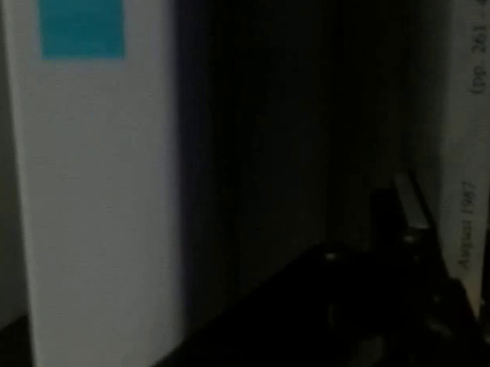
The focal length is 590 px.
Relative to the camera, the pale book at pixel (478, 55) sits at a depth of 11.1 centimeters.
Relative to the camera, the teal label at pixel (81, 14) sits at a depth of 8.7 centimeters.
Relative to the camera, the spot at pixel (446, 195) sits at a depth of 12.4 centimeters.
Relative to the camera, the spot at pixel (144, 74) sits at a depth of 8.9 centimeters.
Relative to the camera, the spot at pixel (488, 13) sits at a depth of 10.9 centimeters.
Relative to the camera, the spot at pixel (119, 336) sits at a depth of 10.0 centimeters.
